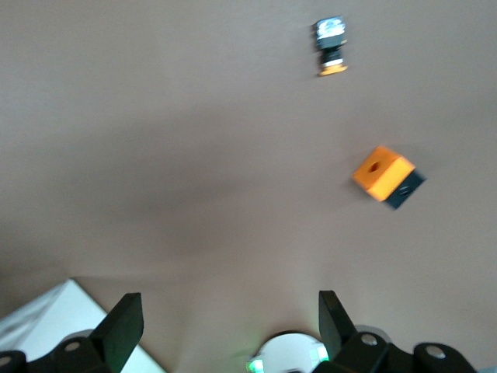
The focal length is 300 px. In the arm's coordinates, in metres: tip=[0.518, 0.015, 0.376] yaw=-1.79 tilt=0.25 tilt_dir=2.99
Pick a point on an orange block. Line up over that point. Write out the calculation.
Orange block: pixel (382, 172)
Where the gripper would land: (237, 144)
Offset right in the picture ≈ 0.231 m
Offset up in the picture ≈ -0.037 m
Picture right, in the arm's axes = (cos(yaw), sin(yaw)) = (cos(-1.79), sin(-1.79)) = (-0.217, -0.976)
Picture up, in the arm's axes = (-sin(yaw), cos(yaw)) = (0.976, -0.217)
Move = offset right · picture right + offset up · picture up = 0.231 · (-0.217, -0.976) + (-0.037) · (0.976, -0.217) = (-0.086, -0.217) m
Target = tip + move = (0.518, 0.015) + (-0.086, -0.217) = (0.432, -0.202) m
Length of the move = √((-0.086)² + (-0.217)²) = 0.233 m
Lined up before moving (within 0.02 m)? 0.233 ≥ 0.02, so no
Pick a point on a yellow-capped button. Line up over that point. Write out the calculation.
Yellow-capped button: pixel (331, 47)
Where the gripper would land: (237, 144)
Offset right in the picture ≈ 0.144 m
Offset up in the picture ≈ 0.151 m
Picture right, in the arm's axes = (cos(yaw), sin(yaw)) = (cos(-1.79), sin(-1.79)) = (-0.217, -0.976)
Picture up, in the arm's axes = (-sin(yaw), cos(yaw)) = (0.976, -0.217)
Move = offset right · picture right + offset up · picture up = 0.144 · (-0.217, -0.976) + 0.151 · (0.976, -0.217) = (0.116, -0.173) m
Target = tip + move = (0.518, 0.015) + (0.116, -0.173) = (0.634, -0.158) m
Length of the move = √(0.116² + (-0.173)²) = 0.208 m
Lined up before moving (within 0.02 m)? 0.208 ≥ 0.02, so no
